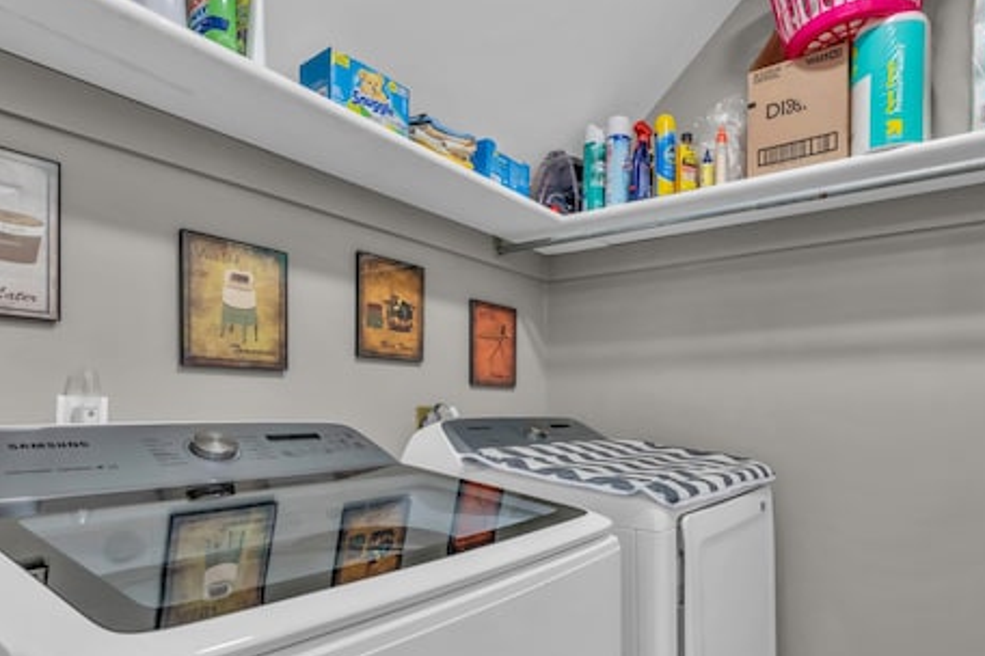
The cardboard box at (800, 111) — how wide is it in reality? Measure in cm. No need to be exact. 25 cm
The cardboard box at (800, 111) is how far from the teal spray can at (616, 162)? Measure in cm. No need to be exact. My estimate is 44 cm.
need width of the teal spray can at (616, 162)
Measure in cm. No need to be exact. I'd estimate 5 cm.
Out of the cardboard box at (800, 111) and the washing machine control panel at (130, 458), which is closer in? The washing machine control panel, I think.
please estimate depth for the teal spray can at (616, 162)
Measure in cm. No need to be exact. Depth: 179 cm.
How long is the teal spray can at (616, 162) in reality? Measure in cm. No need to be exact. Roughly 22 cm at its longest.
